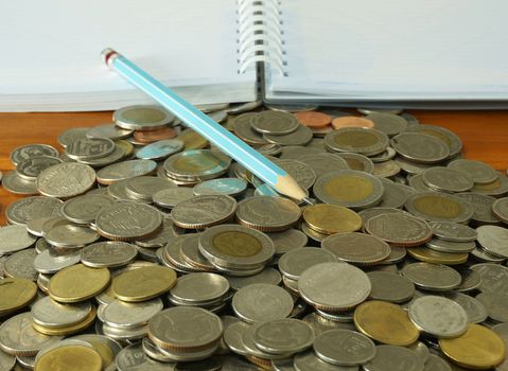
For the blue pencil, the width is 0.7 cm.
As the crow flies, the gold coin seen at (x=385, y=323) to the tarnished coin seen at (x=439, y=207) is 7.9 cm.
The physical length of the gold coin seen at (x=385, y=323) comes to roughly 2.2 cm.
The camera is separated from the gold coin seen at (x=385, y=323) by 40.7 cm.
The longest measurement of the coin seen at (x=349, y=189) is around 2.6 cm.
